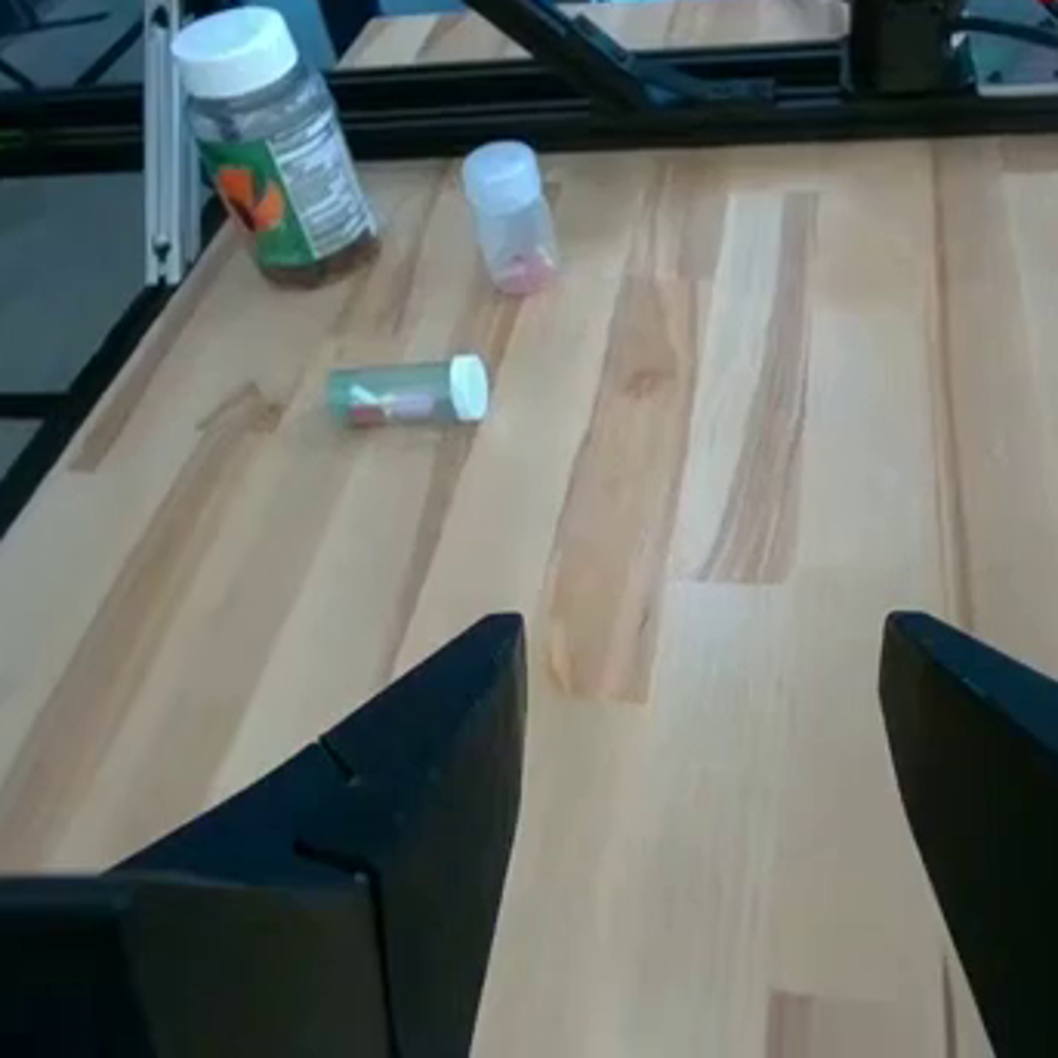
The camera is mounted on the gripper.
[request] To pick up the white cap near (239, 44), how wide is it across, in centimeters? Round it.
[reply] 5
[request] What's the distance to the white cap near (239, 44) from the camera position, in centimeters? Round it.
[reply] 41
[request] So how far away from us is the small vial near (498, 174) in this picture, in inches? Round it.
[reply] 17
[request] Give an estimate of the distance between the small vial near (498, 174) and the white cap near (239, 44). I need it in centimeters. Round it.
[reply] 12
